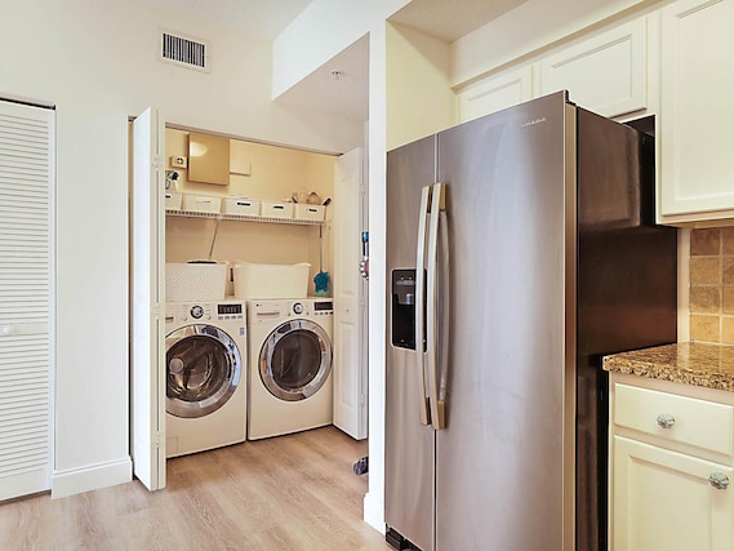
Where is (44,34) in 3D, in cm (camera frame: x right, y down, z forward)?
(-164, -123, 253)

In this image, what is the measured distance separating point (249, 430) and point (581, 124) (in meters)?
2.87

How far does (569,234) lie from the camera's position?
147cm

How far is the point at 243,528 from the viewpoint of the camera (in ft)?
7.51

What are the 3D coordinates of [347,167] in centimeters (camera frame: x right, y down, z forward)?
(-14, -78, 356)

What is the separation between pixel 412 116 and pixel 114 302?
1.88 metres

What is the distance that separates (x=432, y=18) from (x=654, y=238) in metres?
1.33

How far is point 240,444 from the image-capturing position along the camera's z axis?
339cm

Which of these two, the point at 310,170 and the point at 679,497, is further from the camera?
the point at 310,170

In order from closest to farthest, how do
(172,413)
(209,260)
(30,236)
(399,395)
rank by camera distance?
(399,395), (30,236), (172,413), (209,260)

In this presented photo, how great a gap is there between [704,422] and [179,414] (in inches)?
110

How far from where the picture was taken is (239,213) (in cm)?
366

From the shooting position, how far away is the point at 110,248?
272 cm

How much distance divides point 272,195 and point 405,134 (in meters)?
2.26

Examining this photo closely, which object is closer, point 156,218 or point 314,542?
point 314,542

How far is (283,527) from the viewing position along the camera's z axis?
90.6 inches

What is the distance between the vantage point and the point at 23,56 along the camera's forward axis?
248 cm

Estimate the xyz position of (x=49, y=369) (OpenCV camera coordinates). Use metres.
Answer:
(-1.65, 0.49, 2.59)

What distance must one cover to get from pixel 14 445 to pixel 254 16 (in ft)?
8.72

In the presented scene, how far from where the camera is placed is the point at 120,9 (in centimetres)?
273

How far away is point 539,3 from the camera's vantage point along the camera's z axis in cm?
207

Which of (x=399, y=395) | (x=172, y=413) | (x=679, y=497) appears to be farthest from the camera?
(x=172, y=413)

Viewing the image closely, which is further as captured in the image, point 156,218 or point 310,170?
point 310,170
